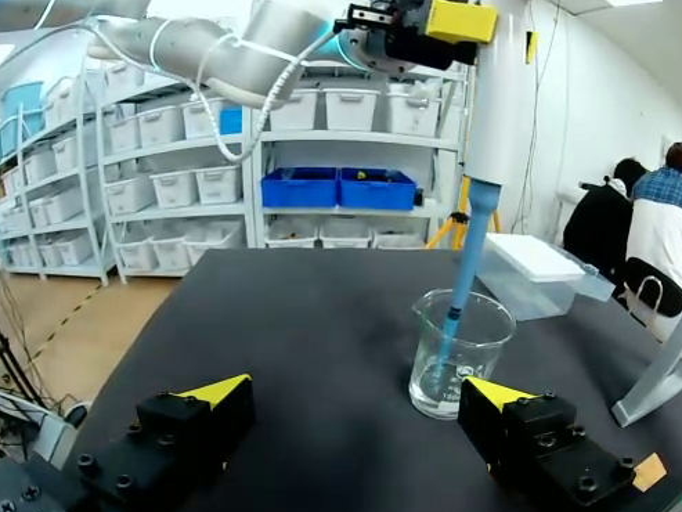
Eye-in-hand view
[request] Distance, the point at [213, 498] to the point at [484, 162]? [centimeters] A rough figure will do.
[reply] 25
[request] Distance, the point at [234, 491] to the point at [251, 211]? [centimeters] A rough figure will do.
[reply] 164
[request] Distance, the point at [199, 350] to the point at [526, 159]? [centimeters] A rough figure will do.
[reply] 254
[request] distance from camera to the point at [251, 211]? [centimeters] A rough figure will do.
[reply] 165
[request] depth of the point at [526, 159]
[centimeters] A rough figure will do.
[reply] 196
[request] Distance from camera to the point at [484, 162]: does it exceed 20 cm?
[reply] no
